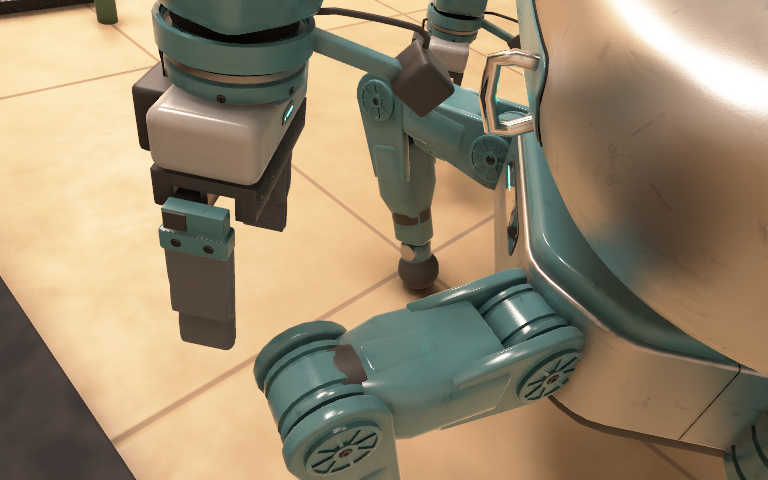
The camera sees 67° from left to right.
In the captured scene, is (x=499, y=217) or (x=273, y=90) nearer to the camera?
(x=273, y=90)

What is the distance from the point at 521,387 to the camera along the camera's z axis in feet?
1.06

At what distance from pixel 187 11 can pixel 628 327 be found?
26.0cm

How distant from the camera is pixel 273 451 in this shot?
1.641 feet

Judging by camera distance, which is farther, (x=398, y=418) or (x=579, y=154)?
(x=398, y=418)

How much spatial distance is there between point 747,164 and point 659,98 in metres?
0.03

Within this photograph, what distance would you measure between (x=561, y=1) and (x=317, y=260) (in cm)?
48.9

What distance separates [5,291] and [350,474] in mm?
426

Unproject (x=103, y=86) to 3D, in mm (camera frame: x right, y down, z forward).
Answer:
(-439, -240, 911)

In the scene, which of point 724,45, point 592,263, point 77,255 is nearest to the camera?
point 724,45

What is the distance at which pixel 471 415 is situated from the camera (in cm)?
32.1

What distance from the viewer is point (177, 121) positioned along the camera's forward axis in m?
0.24

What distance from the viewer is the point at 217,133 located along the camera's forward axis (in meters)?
0.24

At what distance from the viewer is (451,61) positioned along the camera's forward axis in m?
0.69

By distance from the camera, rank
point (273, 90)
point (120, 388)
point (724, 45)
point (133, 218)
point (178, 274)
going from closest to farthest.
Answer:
point (724, 45) → point (273, 90) → point (178, 274) → point (120, 388) → point (133, 218)

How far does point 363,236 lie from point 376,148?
174 mm

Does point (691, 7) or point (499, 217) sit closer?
point (691, 7)

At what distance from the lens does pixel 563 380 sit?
34.5cm

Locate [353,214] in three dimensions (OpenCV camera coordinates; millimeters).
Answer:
(-40, -33, 763)

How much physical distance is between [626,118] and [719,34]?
0.03 m

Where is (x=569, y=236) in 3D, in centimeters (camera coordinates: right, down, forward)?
(11.1, -0.2, 34.9)

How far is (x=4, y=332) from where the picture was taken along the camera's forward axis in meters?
0.52

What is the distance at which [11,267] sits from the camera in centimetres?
61.0
